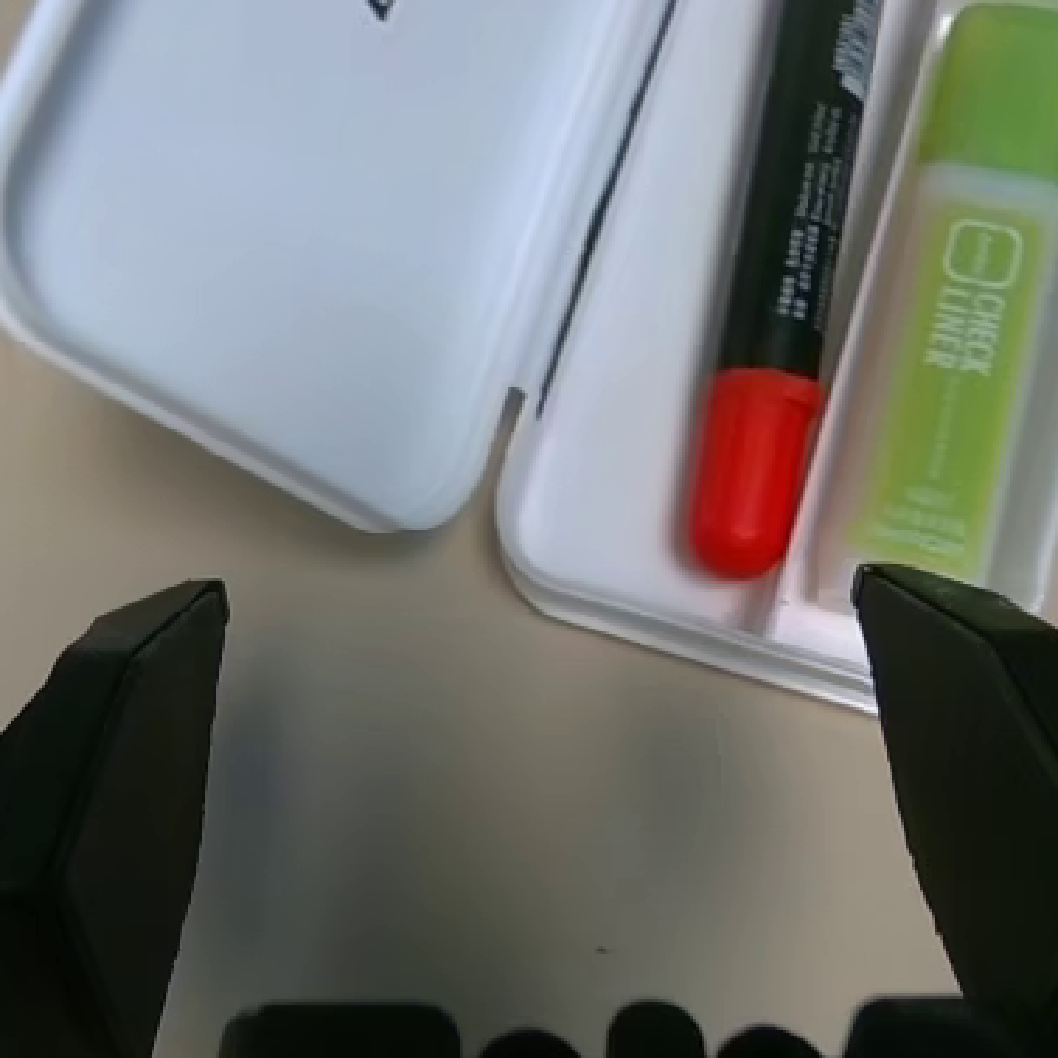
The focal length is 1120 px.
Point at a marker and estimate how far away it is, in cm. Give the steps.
Location: (761, 411)
Edge pixels: (743, 235), (837, 253)
Apparent span = sqrt((837 - 743)**2 + (253 - 235)**2) = 96 px
Actual span ~ 1.6 cm
Distance from the camera = focal length * actual span / apparent span = 1120 * 1.6 / 96 = 18.7 cm
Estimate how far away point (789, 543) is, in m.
0.181
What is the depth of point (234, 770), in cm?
18.5
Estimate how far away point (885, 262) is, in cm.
18.9
